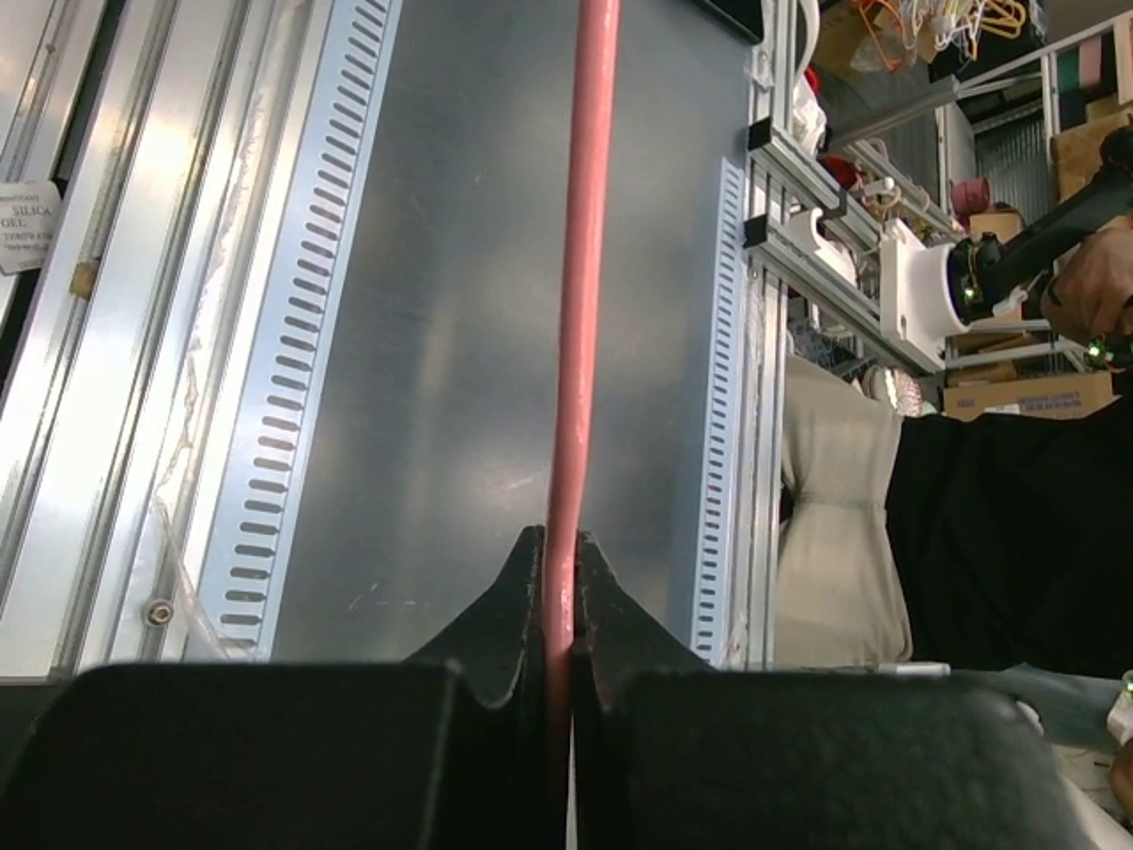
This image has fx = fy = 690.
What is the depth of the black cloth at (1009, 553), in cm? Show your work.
Physical size ≈ 33.3 cm
Edge pixels: (1009, 415), (1009, 664)
Size in the image = 664 − 415 = 249 px
Distance = focal length × physical size ÷ size in the image = 690 × 33.3 ÷ 249 = 92.3 cm
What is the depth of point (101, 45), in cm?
32.1
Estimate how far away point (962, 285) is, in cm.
80.7
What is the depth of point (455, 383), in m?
0.430
